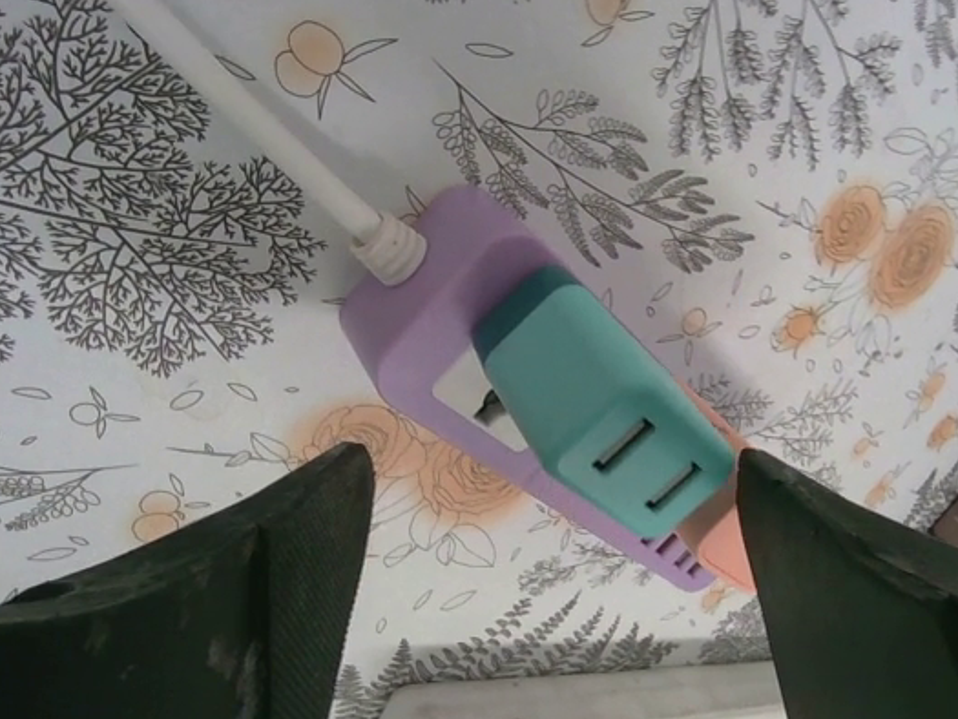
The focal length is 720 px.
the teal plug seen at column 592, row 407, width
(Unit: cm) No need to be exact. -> 3cm
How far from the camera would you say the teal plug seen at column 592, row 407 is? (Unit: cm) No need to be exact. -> 12cm
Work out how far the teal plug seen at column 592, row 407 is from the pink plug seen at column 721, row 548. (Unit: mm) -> 58mm
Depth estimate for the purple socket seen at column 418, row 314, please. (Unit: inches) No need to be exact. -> 6in
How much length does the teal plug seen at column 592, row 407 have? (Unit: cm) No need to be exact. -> 6cm
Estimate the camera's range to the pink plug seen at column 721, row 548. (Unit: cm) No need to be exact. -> 16cm
